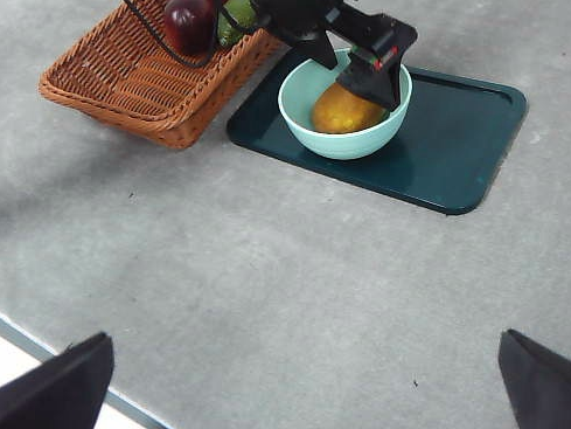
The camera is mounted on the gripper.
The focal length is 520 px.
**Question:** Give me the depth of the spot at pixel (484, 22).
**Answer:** approx. 587 mm

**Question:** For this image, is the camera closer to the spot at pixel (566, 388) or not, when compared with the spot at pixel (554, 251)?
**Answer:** yes

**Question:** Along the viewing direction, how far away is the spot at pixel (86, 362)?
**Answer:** approx. 111 mm

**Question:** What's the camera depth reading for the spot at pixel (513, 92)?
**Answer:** approx. 503 mm

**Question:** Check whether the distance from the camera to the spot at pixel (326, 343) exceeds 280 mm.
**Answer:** yes

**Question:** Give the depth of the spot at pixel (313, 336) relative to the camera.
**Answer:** approx. 396 mm

